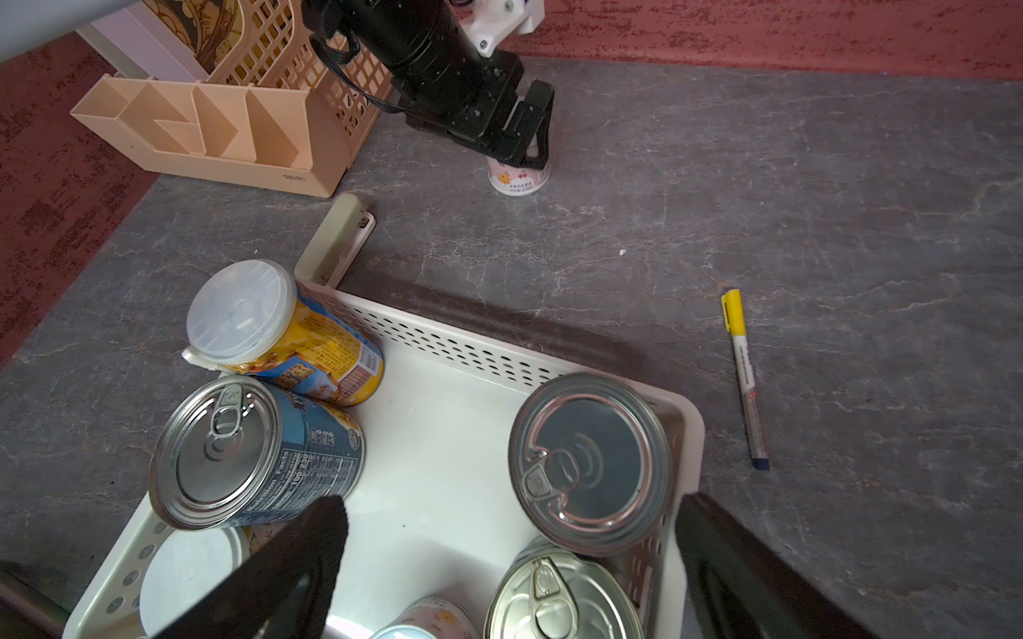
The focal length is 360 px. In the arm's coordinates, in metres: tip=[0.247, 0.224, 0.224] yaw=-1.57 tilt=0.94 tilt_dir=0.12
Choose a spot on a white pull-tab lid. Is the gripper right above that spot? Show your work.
White pull-tab lid: pixel (243, 304)
Going straight down, the gripper lands at: (538, 513)
Offset right in the image ≈ -0.176 m
Offset up in the image ≈ 0.106 m
Image right, in the arm's axes = (cos(yaw), sin(yaw)) = (cos(-1.57), sin(-1.57)) = (0.001, -1.000)
Image up, in the arm's axes = (-sin(yaw), cos(yaw)) = (1.000, 0.001)
Move = offset right · image right + offset up · image up = -0.176 · (0.001, -1.000) + 0.106 · (1.000, 0.001) = (0.106, 0.176) m
New position = tip + move = (0.247, 0.224) + (0.106, 0.176) = (0.353, 0.400) m
Length of the move = √(0.106² + 0.176²) = 0.205 m
Lined up (within 0.02 m)? 0.205 ≥ 0.02, so no
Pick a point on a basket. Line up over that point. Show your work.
Basket: pixel (442, 529)
Going straight down, the gripper lands at: (538, 513)
Offset right in the image ≈ -0.086 m
Offset up in the image ≈ -0.013 m
Image right, in the arm's axes = (cos(yaw), sin(yaw)) = (cos(-1.57), sin(-1.57)) = (0.001, -1.000)
Image up, in the arm's axes = (-sin(yaw), cos(yaw)) = (1.000, 0.001)
Move = offset right · image right + offset up · image up = -0.086 · (0.001, -1.000) + (-0.013) · (1.000, 0.001) = (-0.013, 0.086) m
New position = tip + move = (0.247, 0.224) + (-0.013, 0.086) = (0.234, 0.310) m
Length of the move = √((-0.013)² + 0.086²) = 0.087 m
Lined up before the move (within 0.02 m)? 0.087 ≥ 0.02, so no
